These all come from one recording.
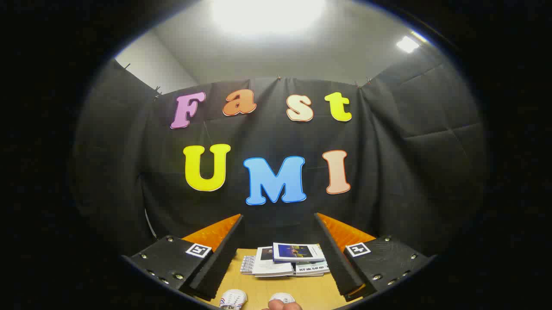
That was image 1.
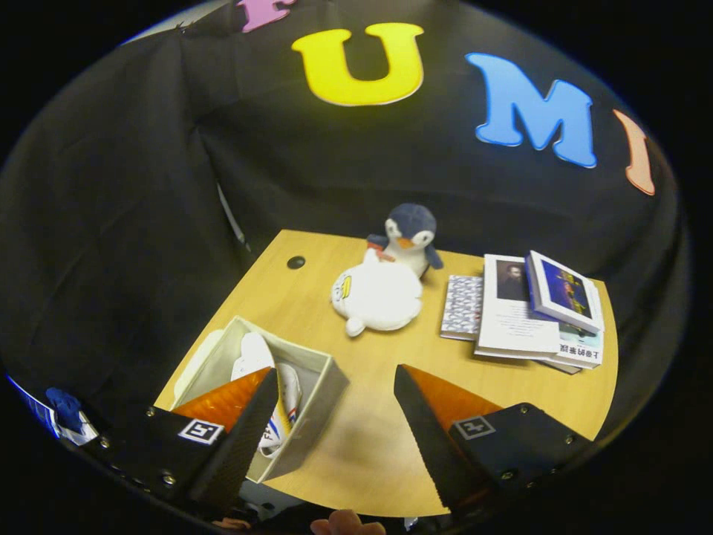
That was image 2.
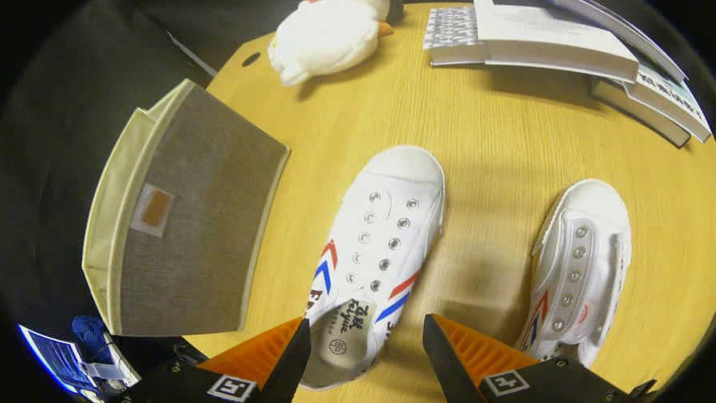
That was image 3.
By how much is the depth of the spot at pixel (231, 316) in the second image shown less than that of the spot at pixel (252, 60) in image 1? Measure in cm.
89
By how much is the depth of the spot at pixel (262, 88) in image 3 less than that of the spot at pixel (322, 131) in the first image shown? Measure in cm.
46
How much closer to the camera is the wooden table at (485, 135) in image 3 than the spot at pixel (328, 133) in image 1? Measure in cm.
65
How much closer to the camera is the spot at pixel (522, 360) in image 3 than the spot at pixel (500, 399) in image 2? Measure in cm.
27
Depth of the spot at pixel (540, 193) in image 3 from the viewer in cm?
20
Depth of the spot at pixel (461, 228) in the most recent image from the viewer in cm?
22
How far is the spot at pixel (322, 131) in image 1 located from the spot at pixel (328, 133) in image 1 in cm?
4
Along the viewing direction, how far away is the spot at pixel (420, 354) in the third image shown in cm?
19
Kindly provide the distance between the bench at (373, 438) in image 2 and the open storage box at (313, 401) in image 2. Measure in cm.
19
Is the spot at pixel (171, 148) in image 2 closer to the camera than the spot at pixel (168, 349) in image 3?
Yep
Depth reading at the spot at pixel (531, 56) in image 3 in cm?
17
